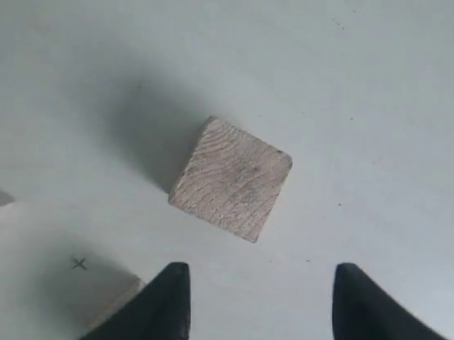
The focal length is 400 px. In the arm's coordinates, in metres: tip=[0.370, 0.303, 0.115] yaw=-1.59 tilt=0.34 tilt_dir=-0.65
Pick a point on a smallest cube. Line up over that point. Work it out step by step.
Smallest cube: pixel (230, 183)
Where the gripper would land: (223, 230)
Gap right in the picture ~ 0.004 m
Gap up in the picture ~ 0.024 m
Picture right, in the arm's axes = (cos(yaw), sin(yaw)) = (cos(-1.59), sin(-1.59)) = (-0.019, -1.000)
Picture up, in the arm's axes = (-sin(yaw), cos(yaw)) = (1.000, -0.019)
Move = gap right * picture right + gap up * picture up = 0.004 * (-0.019, -1.000) + 0.024 * (1.000, -0.019) = (0.024, -0.004) m
New position = tip + move = (0.370, 0.303) + (0.024, -0.004) = (0.394, 0.299) m
Distance to move = sqrt(0.024**2 + (-0.004)**2) = 0.024 m
Lined up before the move (within 0.02 m)? 0.024 >= 0.02, so no
